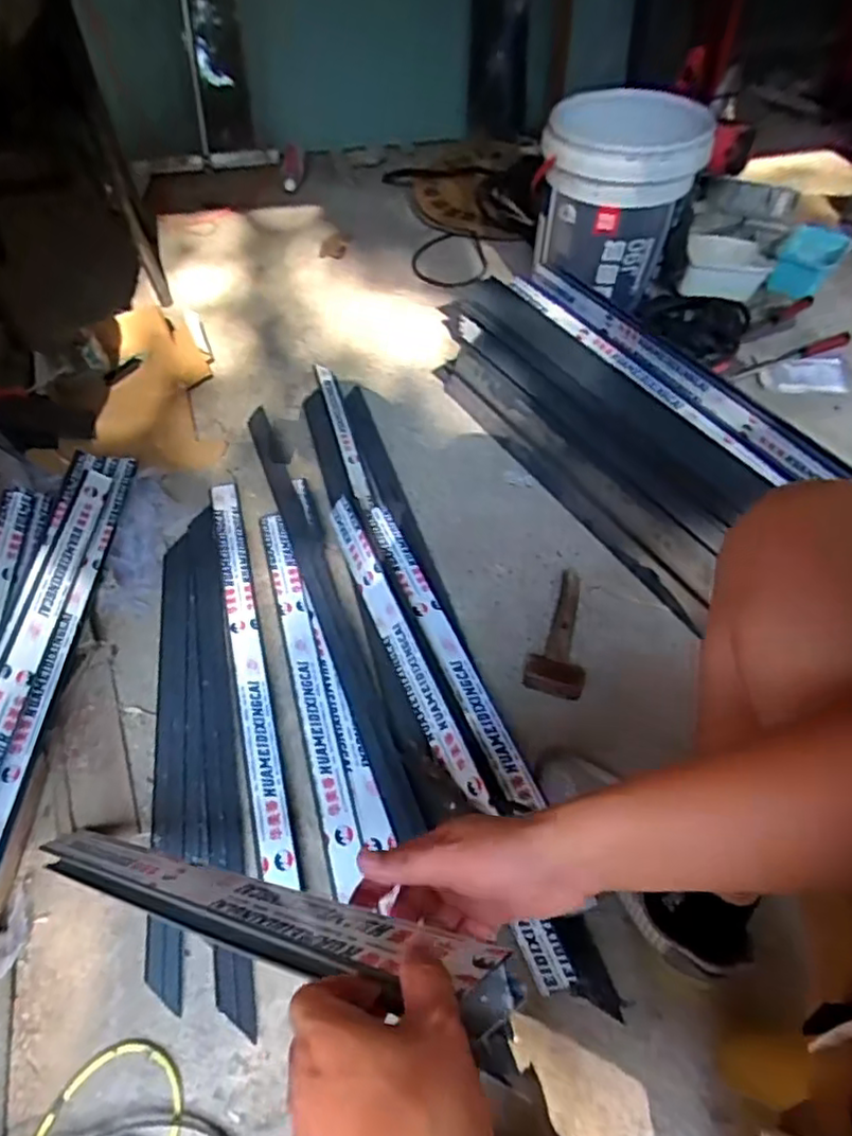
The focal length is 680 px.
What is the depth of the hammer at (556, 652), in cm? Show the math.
Opposite edges: (577, 573), (537, 691)
Real size across the line of sight ≈ 18.3 cm
Size in pixels = √((577 − 537)² + (691 − 573)²) = 125 px
Distance = focal length × real size ÷ size in pixels = 680 × 18.3 ÷ 125 = 99.6 cm
